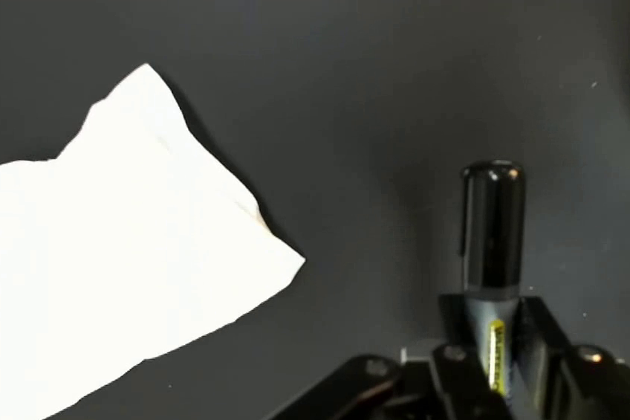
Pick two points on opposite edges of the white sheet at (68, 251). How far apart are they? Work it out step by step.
Actual size ~ 10.5 cm
Endpoints: (8, 163), (143, 360)
Size in pixels = sqrt((143 - 8)**2 + (360 - 163)**2) = 239 px
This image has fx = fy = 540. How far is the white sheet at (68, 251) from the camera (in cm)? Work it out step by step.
Depth = focal length * actual size / size in pixels = 540 * 10.5 / 239 = 23.7 cm
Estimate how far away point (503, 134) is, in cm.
23.1
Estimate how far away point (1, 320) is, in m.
0.262
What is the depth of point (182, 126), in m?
0.228
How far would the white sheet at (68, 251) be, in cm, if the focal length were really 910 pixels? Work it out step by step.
Depth = focal length * actual size / size in pixels = 910 * 10.5 / 239 = 40.0 cm
